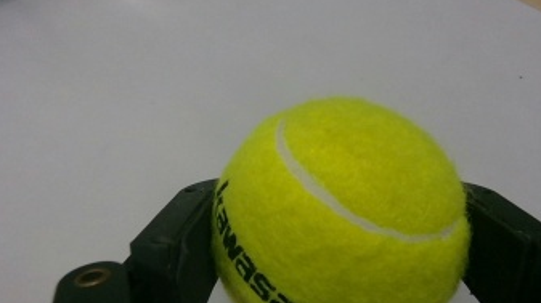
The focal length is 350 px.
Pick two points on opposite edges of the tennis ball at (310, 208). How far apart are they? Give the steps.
Actual span ≈ 5.7 cm
Edges: (233, 156), (446, 299)
Span in pixels = √((446 − 233)² + (299 − 156)²) = 257 px
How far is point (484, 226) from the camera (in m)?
0.08
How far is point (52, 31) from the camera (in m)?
0.23
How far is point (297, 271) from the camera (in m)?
0.07
